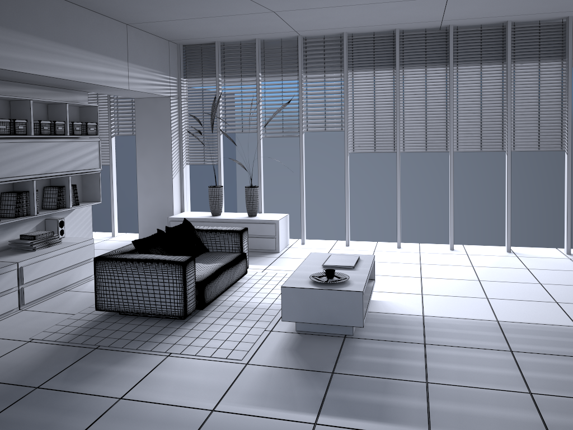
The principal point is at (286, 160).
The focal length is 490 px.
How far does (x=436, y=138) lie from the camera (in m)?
6.88

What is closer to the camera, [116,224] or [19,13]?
[19,13]

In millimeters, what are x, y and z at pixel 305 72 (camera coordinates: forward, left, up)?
(7283, -285, 1293)

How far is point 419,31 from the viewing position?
686 cm

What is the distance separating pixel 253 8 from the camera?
5646 mm

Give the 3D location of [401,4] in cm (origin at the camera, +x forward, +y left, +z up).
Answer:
(559, -130, 176)

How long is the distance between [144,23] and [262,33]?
64.2 inches

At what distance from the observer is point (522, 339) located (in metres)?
3.77

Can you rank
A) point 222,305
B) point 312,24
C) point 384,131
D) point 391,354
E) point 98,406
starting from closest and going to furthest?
point 98,406 → point 391,354 → point 222,305 → point 312,24 → point 384,131

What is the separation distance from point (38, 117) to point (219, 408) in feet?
13.6

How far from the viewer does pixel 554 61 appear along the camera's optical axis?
21.1 ft

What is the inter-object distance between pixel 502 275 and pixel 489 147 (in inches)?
75.6

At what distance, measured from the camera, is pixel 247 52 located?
7481mm

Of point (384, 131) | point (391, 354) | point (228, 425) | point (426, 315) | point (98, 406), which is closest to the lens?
point (228, 425)

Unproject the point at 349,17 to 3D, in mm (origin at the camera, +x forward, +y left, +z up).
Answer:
(6146, -784, 1775)

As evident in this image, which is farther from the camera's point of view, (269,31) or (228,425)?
(269,31)

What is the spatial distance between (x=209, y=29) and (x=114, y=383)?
186 inches

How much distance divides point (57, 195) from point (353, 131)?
3.98 metres

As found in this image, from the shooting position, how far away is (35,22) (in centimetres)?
477

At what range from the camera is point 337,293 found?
3.81 metres

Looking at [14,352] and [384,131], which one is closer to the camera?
[14,352]

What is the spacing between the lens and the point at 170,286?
4165mm

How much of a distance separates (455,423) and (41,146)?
4641mm
